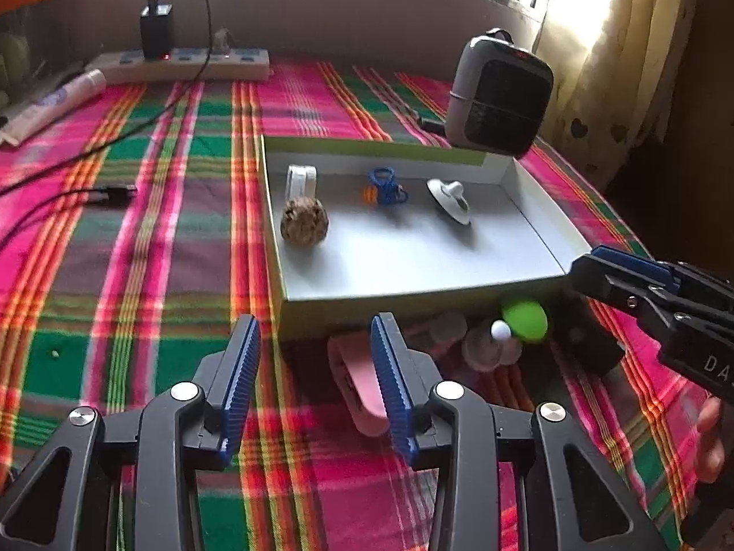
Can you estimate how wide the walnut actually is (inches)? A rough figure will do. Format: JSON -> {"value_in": 1}
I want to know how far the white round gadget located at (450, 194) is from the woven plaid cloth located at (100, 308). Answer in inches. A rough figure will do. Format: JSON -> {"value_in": 10}
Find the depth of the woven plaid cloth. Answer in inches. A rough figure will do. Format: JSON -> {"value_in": 6}
